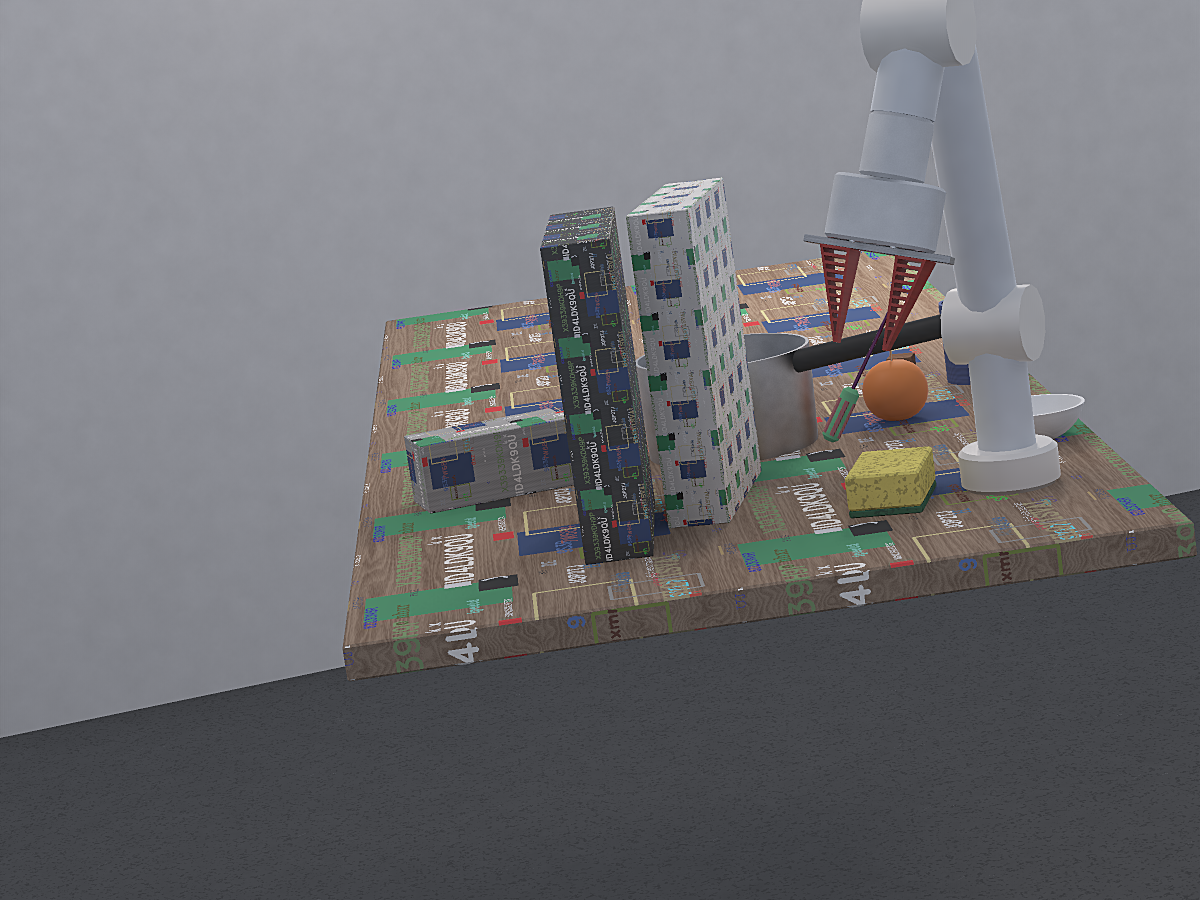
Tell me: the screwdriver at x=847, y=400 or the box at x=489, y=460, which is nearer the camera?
The screwdriver
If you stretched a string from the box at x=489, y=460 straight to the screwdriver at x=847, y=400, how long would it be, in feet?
Roughly 1.9 feet
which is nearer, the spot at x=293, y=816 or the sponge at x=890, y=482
The sponge at x=890, y=482
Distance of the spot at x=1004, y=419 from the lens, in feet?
Roughly 8.7 feet
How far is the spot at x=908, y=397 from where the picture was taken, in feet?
Roughly 9.8 feet
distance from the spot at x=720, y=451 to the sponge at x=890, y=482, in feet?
Roughly 0.5 feet
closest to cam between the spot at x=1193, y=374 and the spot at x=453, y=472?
The spot at x=453, y=472
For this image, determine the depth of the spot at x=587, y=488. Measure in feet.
Roughly 8.5 feet
